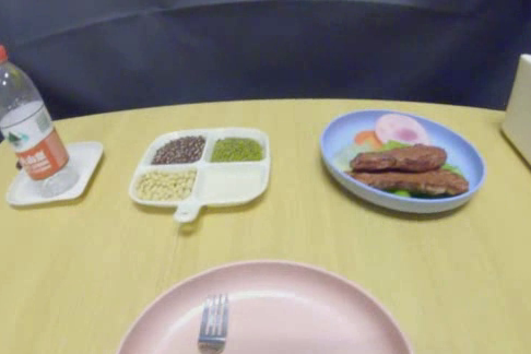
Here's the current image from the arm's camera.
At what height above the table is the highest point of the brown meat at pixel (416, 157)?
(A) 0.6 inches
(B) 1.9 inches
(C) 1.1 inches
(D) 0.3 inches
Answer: B
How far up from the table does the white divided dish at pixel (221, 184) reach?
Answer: 0.8 inches
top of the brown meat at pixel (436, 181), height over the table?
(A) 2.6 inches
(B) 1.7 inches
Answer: B
